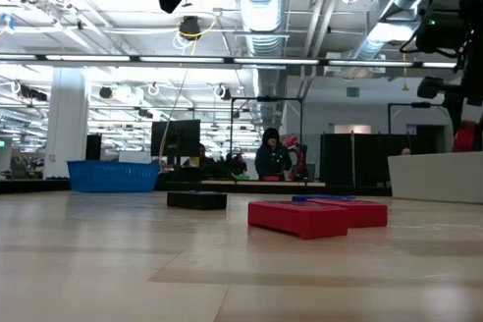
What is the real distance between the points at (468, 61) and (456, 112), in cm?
8.7
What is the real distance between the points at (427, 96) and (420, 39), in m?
0.097
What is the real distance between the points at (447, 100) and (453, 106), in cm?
1.4
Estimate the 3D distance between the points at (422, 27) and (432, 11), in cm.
3.3
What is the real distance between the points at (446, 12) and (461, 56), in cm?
10.4
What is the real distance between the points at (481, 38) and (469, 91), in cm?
8.4
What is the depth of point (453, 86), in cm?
54.9
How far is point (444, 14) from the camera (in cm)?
50.2
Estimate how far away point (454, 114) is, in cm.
55.2
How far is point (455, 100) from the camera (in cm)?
54.3
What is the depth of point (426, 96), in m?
0.557
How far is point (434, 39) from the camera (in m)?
0.512
